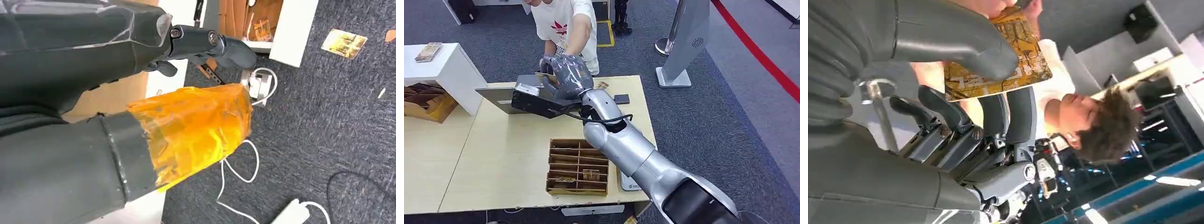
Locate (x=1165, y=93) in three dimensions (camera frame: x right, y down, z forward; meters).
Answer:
(1.845, -0.217, 2.644)

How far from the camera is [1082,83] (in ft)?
9.070

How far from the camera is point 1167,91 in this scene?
2.636 metres

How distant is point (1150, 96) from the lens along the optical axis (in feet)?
8.877

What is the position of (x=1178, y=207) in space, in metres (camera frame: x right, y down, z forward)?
(2.485, 1.384, 3.222)

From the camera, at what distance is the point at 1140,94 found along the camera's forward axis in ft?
8.994

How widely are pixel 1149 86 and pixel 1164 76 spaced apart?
0.613 ft

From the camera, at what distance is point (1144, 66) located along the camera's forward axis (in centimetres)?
243.0

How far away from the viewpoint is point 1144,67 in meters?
2.425

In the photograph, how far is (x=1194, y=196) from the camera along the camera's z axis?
126.02 inches

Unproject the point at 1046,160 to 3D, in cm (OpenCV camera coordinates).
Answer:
(73.4, 87.8, 417.9)

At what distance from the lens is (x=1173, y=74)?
8.422 feet

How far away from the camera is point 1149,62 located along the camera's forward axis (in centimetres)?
242.9
